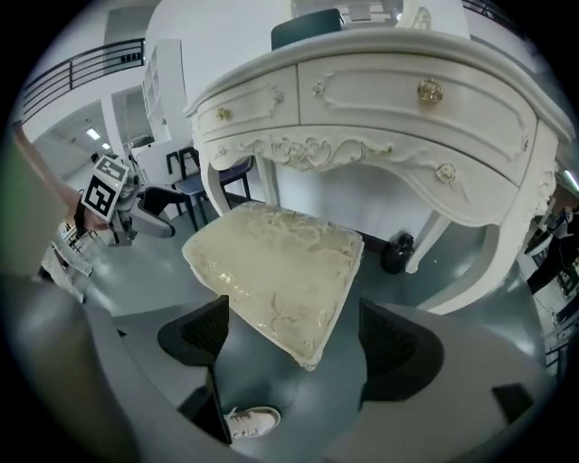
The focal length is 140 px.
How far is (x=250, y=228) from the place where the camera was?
0.922 ft

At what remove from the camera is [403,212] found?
0.528 meters

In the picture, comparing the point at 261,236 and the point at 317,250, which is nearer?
the point at 317,250

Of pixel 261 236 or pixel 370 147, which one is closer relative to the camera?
pixel 370 147

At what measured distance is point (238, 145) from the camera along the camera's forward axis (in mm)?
306

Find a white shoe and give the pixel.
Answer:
(253,420)

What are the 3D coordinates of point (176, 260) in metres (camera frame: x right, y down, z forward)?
(-0.812, 0.205, 0.783)

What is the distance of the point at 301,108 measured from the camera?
0.637 ft

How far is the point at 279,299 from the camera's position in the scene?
0.582ft

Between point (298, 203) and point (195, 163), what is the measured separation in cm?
85.3

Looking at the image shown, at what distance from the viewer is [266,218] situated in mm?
301

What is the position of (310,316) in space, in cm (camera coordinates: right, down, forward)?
(2.5, 11.2, 16.3)

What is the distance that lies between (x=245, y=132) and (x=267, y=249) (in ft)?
0.933

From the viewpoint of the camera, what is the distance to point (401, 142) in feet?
0.449

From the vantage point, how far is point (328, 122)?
0.610 feet

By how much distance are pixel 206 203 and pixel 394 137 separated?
1428mm

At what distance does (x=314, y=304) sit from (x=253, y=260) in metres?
0.120
